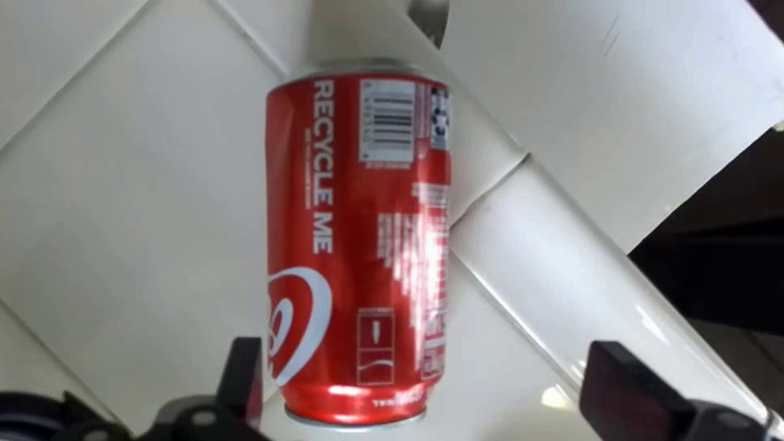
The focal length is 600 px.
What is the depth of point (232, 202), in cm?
25.5
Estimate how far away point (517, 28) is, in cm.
33.9
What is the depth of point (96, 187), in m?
0.256
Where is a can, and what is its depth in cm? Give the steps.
Pixel: (358, 246)
Opposite edges: (358, 71), (358, 426)
Apparent size = 426 − 71 = 355 px
Real size ≈ 11.4 cm
Distance = focal length × real size ÷ apparent size = 600 × 11.4 ÷ 355 = 19.3 cm
